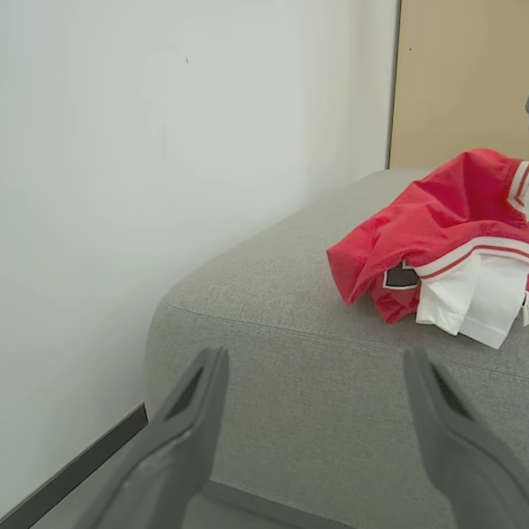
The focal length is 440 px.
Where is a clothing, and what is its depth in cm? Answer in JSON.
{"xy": [447, 256], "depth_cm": 39.1}
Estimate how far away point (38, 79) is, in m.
0.533
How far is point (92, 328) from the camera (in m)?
0.691
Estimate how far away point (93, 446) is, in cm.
73.9
